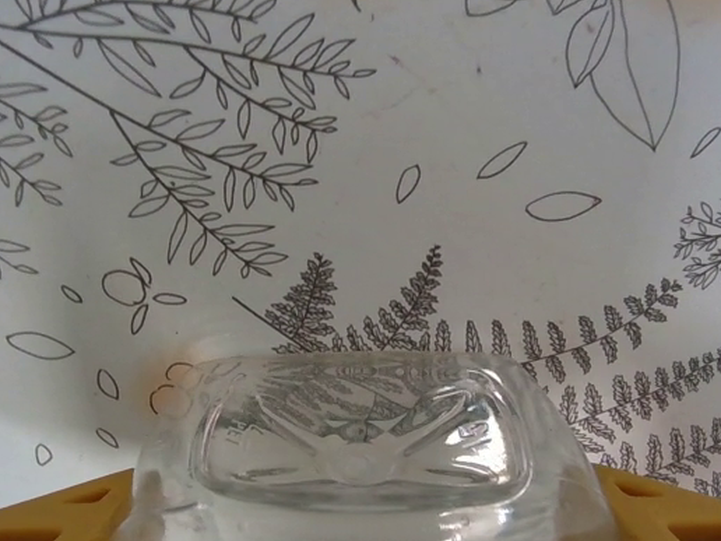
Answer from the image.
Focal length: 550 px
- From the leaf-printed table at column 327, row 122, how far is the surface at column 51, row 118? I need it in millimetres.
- 40 millimetres
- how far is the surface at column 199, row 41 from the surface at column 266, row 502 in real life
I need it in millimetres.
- 64 millimetres
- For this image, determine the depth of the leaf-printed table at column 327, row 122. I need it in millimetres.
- 83 millimetres
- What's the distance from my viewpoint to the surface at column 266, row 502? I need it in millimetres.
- 73 millimetres
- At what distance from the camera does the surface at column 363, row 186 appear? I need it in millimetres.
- 87 millimetres
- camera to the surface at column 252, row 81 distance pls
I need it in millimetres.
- 80 millimetres
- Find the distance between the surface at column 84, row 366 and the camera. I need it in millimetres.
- 94 millimetres
